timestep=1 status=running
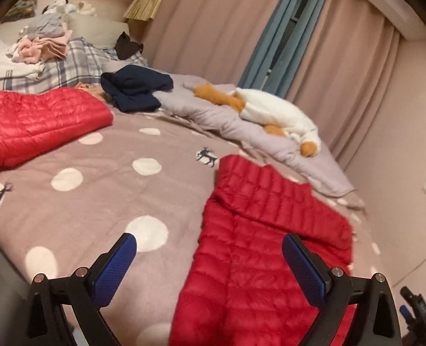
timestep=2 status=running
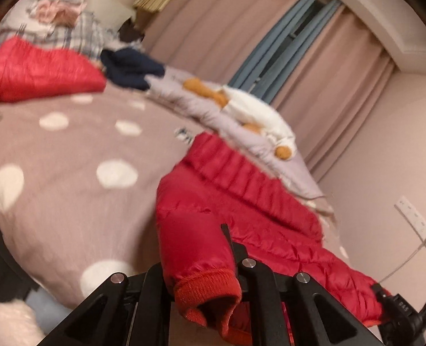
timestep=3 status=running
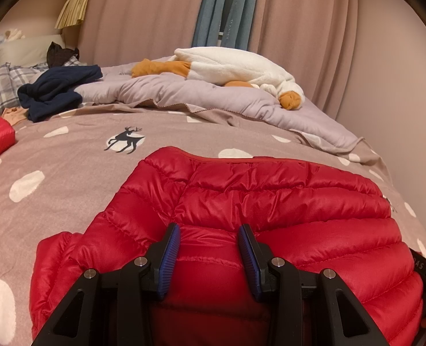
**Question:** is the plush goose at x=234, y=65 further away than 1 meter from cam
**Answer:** no

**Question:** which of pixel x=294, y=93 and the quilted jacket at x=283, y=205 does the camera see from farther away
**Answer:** pixel x=294, y=93

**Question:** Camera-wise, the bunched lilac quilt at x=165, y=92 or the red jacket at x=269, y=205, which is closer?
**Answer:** the red jacket

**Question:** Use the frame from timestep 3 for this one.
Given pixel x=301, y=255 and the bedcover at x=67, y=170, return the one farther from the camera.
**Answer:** the bedcover at x=67, y=170

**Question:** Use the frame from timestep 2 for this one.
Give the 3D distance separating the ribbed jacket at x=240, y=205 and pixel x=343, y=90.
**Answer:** approx. 1.629 meters

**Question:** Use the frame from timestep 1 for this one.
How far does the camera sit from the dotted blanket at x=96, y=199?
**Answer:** approx. 0.250 meters

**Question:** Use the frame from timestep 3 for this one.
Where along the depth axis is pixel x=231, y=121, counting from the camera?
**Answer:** approx. 0.399 meters

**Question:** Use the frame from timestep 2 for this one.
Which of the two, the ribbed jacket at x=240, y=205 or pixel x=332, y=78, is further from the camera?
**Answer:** pixel x=332, y=78

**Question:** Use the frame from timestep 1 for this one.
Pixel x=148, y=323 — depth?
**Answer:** approx. 0.139 meters

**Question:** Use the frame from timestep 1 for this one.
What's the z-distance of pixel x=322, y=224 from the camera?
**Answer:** approx. 0.349 meters

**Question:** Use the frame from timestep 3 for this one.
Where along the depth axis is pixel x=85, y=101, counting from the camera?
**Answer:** approx. 0.425 meters

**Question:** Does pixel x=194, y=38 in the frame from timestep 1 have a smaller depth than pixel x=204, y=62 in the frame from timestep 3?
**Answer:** no

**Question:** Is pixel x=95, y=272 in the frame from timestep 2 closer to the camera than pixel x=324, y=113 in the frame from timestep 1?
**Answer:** yes

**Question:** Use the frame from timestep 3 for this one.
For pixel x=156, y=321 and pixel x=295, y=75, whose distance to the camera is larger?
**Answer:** pixel x=295, y=75

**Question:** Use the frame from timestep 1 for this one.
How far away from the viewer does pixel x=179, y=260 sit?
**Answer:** approx. 0.226 meters

